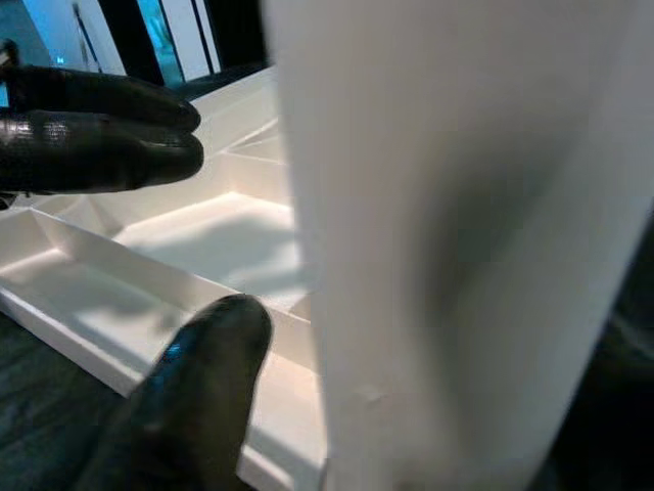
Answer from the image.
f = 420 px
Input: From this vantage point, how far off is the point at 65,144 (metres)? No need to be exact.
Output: ~0.11 m
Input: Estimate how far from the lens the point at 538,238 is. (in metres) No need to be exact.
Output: ~0.06 m
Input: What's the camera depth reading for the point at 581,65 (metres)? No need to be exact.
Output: ~0.05 m
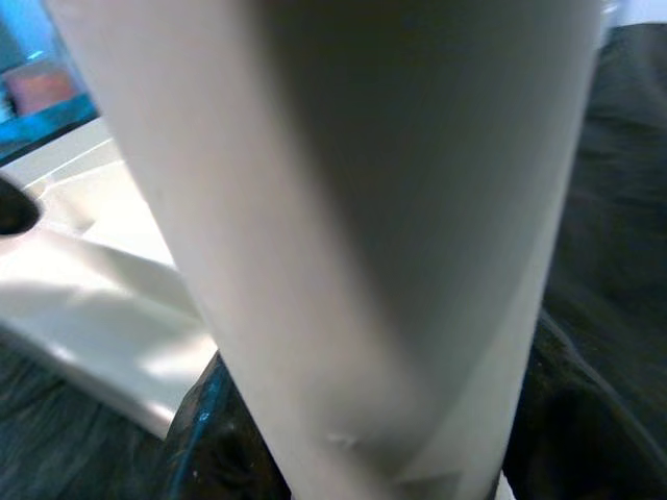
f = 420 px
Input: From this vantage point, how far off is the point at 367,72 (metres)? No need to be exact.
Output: ~0.04 m
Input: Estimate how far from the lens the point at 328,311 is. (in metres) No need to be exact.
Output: ~0.05 m
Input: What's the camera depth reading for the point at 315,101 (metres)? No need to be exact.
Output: ~0.04 m
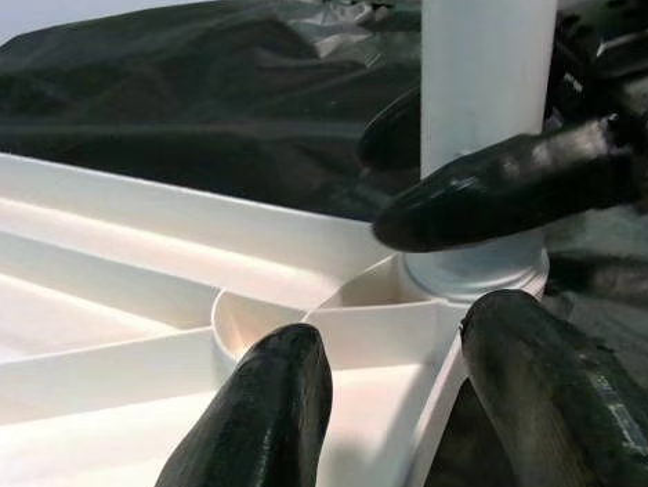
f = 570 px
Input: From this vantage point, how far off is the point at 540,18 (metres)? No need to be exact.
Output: ~0.15 m
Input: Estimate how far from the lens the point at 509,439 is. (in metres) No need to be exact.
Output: ~0.08 m
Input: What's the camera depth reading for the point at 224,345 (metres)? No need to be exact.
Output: ~0.18 m
